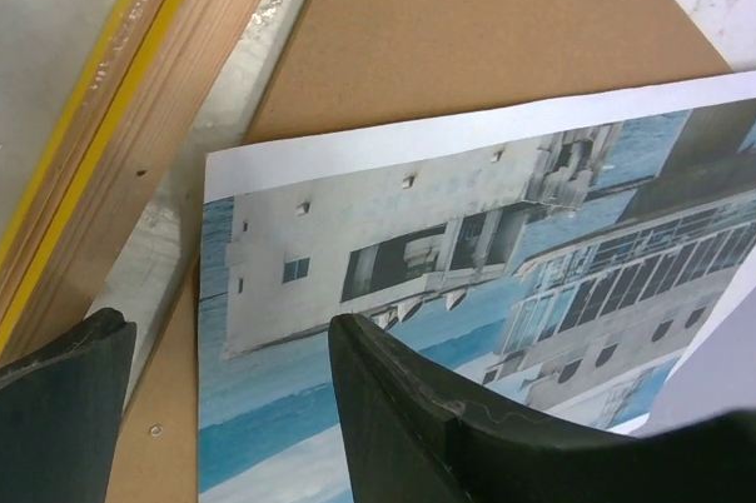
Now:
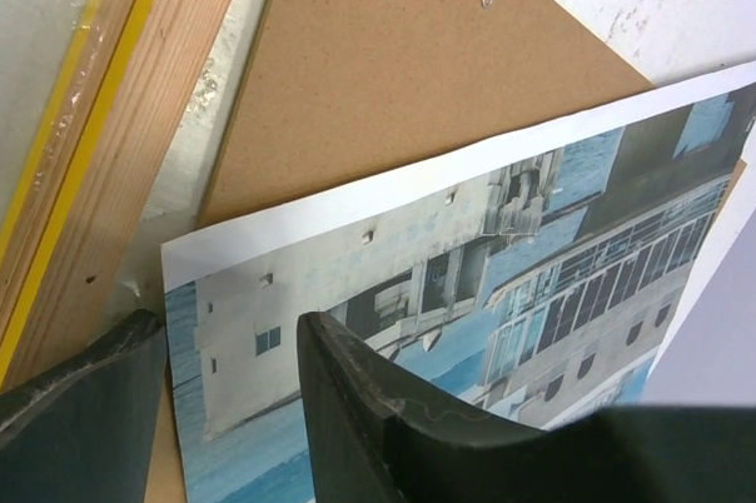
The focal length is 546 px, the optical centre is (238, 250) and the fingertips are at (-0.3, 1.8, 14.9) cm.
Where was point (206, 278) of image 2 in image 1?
[244, 196]
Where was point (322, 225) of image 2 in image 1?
[364, 162]
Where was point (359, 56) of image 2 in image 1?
out of view
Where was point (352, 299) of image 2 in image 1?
[383, 243]
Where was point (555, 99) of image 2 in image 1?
[623, 68]
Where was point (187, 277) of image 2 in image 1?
[227, 191]
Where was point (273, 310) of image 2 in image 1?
[305, 241]
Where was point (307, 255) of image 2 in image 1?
[345, 190]
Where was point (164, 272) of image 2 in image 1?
[206, 182]
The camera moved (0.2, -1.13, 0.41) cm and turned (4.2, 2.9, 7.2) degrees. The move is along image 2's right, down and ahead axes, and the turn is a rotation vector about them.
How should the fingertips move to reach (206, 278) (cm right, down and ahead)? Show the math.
Match in image 1: (244, 196)
Lens distortion: small
Corrected for the turn = (244, 196) rotated by (-4.2, -2.9, -7.2) degrees = (212, 237)
Disparity in y = 237 − 278 = -41 px
Pixels from centre = 237 − 250 = -13 px
Depth = (focal length × move down − pixels from centre × move ahead) ÷ disparity = (546 × (-1.13) − (-13) × 0.41) ÷ (-41) = (-616.98 − (-5.33)) ÷ (-41) = -611.65 ÷ (-41) = 14.9 cm
Right of the camera = (x − centre x) × depth ÷ focal length = (206 − 238) × 14.9 ÷ 546 = -0.9 cm
Down from the camera = (y − centre y) × depth ÷ focal length = (278 − 250) × 14.9 ÷ 546 = 0.8 cm
Offset = (right, down, depth) − fingertips = (-0.9, 0.8, 14.9) − (-0.3, 1.8, 14.9) = (-0.6, -1.0, 0.0) cm
Is that point where the fingertips would close? maybe
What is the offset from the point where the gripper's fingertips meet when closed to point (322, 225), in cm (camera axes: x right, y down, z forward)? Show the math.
Match in image 1: (364, 162)
Lens distortion: small
Corrected for the turn = (364, 162) rotated by (-4.2, -2.9, -7.2) degrees = (325, 190)
Disparity in y = 190 − 225 = -35 px
Pixels from centre = 190 − 250 = -60 px
Depth = (focal length × move down − pixels from centre × move ahead) ÷ disparity = (546 × (-1.13) − (-60) × 0.41) ÷ (-35) = (-616.98 − (-24.6)) ÷ (-35) = -592.38 ÷ (-35) = 16.9 cm
Right of the camera = (x − centre x) × depth ÷ focal length = (322 − 238) × 16.9 ÷ 546 = 2.6 cm
Down from the camera = (y − centre y) × depth ÷ focal length = (225 − 250) × 16.9 ÷ 546 = -0.8 cm
Offset = (right, down, depth) − fingertips = (2.6, -0.8, 16.9) − (-0.3, 1.8, 14.9) = (2.9, -2.6, 2.0) cm
Is that point where the fingertips would close? no
